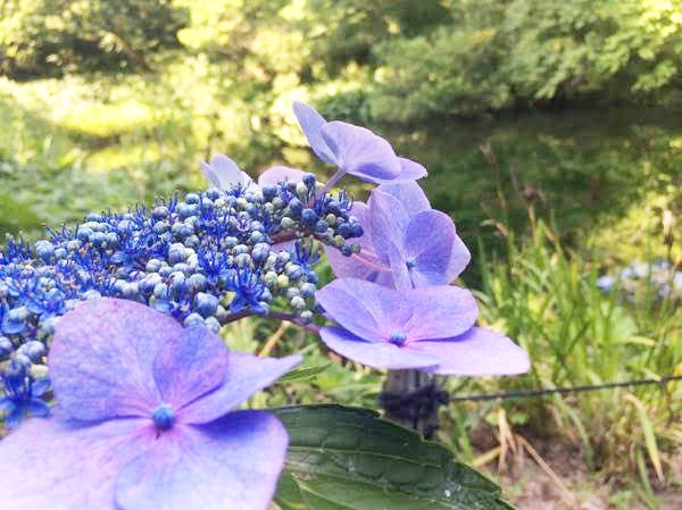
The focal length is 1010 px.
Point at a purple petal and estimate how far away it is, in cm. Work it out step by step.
Pixel: (108, 358)
Edge pixels: (68, 412), (146, 307)
Size in the image = √((146 − 68)² + (412 − 307)²) = 131 px
True size ≈ 2.1 cm
Distance from the camera = focal length × true size ÷ size in the image = 1010 × 2.1 ÷ 131 = 16.2 cm
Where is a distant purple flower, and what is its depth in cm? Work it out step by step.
Pixel: (414, 331)
Edge pixels: (318, 301), (527, 358)
Size in the image = √((527 − 318)² + (358 − 301)²) = 217 px
True size ≈ 3.9 cm
Distance from the camera = focal length × true size ÷ size in the image = 1010 × 3.9 ÷ 217 = 18.2 cm
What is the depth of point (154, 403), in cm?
16.1
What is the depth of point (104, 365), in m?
0.160
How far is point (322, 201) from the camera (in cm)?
20.8
